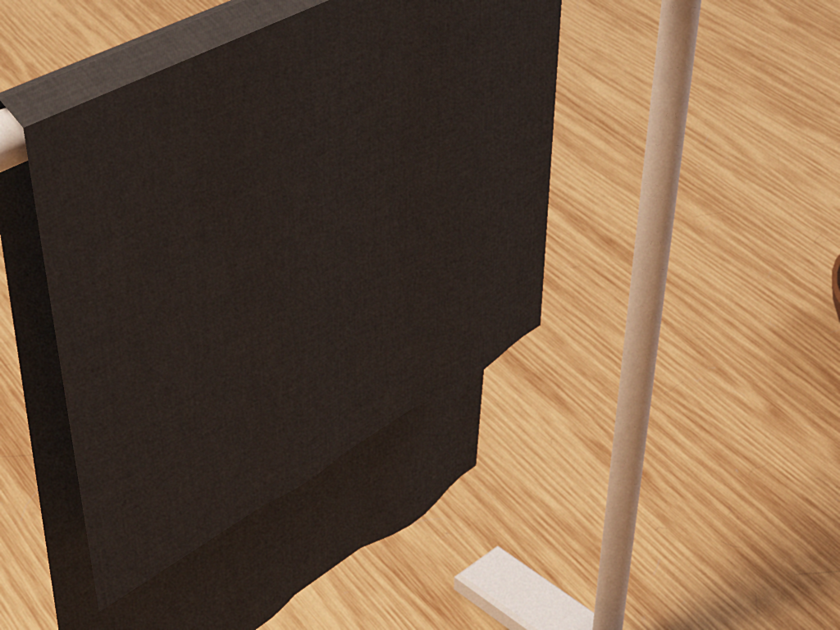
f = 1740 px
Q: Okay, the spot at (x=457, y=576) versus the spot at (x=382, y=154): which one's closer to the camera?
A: spot at (x=382, y=154)
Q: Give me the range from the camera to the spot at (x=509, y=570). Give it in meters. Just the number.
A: 0.823
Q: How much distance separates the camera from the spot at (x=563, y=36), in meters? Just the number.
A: 1.281
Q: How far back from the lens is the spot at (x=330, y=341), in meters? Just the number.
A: 0.515
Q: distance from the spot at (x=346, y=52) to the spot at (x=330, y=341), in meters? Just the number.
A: 0.092
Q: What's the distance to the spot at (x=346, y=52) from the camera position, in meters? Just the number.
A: 0.468
